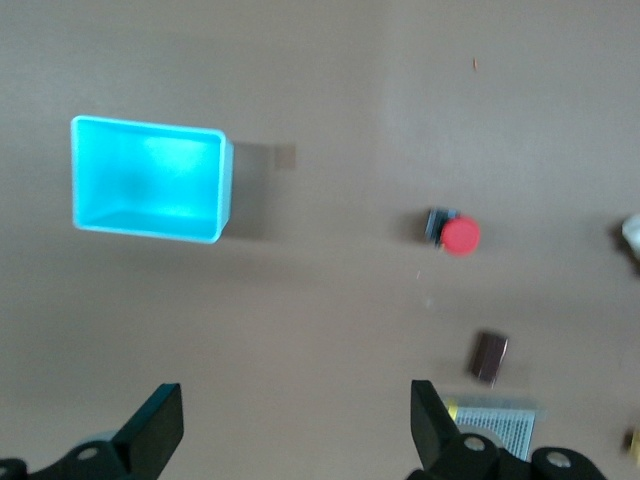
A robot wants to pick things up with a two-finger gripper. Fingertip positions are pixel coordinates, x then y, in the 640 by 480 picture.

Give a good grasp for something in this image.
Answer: [[436, 254], [465, 207]]

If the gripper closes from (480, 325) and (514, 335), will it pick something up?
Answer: No

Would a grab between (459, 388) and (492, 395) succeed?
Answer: No

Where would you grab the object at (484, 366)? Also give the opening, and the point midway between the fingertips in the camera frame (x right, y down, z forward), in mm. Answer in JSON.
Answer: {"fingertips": [[471, 353], [505, 359]], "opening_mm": 45, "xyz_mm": [208, 141, 486]}

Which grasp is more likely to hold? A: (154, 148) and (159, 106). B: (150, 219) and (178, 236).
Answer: A

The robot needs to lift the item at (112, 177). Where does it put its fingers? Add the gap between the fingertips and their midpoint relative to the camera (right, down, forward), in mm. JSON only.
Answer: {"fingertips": [[152, 204], [157, 249]], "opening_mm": 49, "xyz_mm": [-180, -18, 413]}

